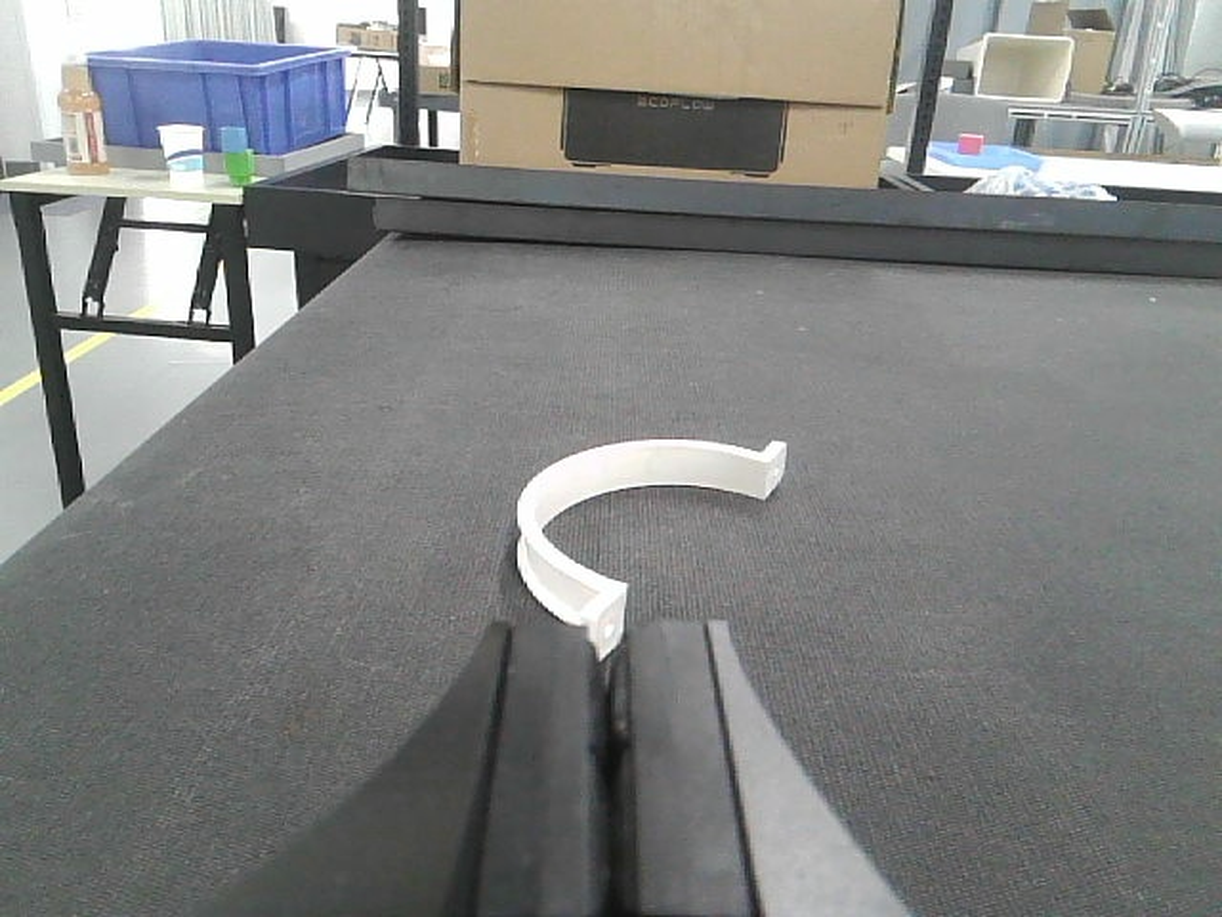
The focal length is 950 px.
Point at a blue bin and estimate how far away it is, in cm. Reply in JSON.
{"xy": [210, 96], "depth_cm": 160.4}
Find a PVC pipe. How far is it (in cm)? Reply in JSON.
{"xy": [640, 457], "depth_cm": 50.1}
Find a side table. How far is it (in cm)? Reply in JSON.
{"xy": [115, 186], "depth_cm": 151.1}
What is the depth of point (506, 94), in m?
1.03
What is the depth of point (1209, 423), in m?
0.63
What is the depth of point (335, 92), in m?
1.86
